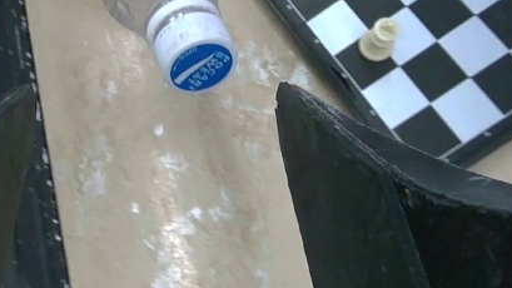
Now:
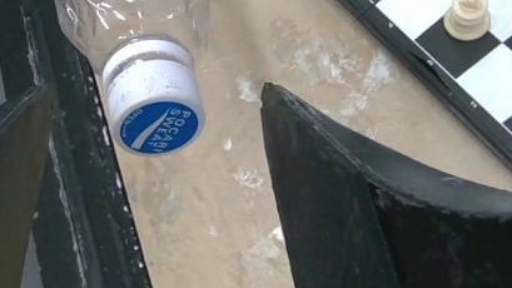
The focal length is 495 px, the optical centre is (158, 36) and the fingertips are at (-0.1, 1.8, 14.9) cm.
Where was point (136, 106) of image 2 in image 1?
[193, 44]
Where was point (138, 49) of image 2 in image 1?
[185, 3]
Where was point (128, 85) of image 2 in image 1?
[185, 28]
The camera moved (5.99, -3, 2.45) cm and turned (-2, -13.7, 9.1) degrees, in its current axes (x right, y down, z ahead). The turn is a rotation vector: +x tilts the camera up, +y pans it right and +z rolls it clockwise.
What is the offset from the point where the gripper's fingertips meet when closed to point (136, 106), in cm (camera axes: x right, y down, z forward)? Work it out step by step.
In image 1: (193, 44)
Lens distortion: small
Corrected for the turn = (193, 44) rotated by (2, 13.7, -9.1) degrees = (315, 11)
Parallax in x = 315 - 136 = 179 px
Pixels from centre = 315 - 158 = 157 px
Depth = (focal length * move right - pixels from centre * move ahead) / parallax = (495 * 5.99 - 157 * 2.45) / 179 = (2965.05 - 384.65) / 179 = 2580.4 / 179 = 14.4 cm
Right of the camera = (x - centre x) * depth / focal length = (136 - 158) * 14.4 / 495 = -0.6 cm
Down from the camera = (y - centre y) * depth / focal length = (106 - 36) * 14.4 / 495 = 2.0 cm
From the fingertips = (right, down, depth) - fingertips = (-0.6, 2.0, 14.4) - (-0.1, 1.8, 14.9) = (-0.5, 0.2, -0.5) cm
Between the fingers? yes
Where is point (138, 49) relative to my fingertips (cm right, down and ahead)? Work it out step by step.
In image 1: (185, 3)
Lens distortion: small
Corrected for the turn = (185, 3) rotated by (2, 13.7, -9.1) degrees = (300, -30)
Parallax in x = 300 - 138 = 162 px
Pixels from centre = 300 - 158 = 142 px
Depth = (focal length * move right - pixels from centre * move ahead) / parallax = (495 * 5.99 - 142 * 2.45) / 162 = (2965.05 - 347.9) / 162 = 2617.15 / 162 = 16.2 cm
Right of the camera = (x - centre x) * depth / focal length = (138 - 158) * 16.2 / 495 = -0.7 cm
Down from the camera = (y - centre y) * depth / focal length = (49 - 36) * 16.2 / 495 = 0.4 cm
From the fingertips = (right, down, depth) - fingertips = (-0.7, 0.4, 16.2) - (-0.1, 1.8, 14.9) = (-0.6, -1.4, 1.3) cm
Between the fingers? no
